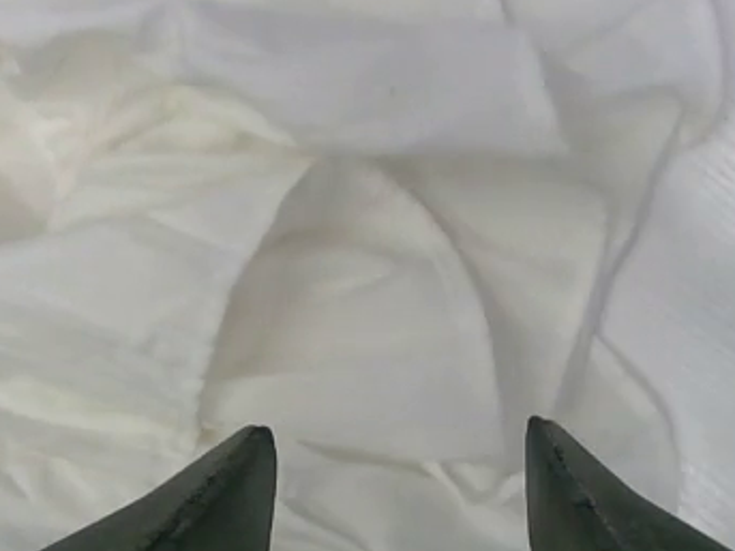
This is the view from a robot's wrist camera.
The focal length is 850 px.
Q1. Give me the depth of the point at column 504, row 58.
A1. About 25.0 centimeters from the camera.

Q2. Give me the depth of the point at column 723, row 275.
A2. About 24.3 centimeters from the camera.

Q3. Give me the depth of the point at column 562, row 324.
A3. About 25.9 centimeters from the camera.

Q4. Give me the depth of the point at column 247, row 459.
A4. About 12.5 centimeters from the camera.

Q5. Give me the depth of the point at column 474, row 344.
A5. About 26.5 centimeters from the camera.

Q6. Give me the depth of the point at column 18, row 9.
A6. About 30.1 centimeters from the camera.

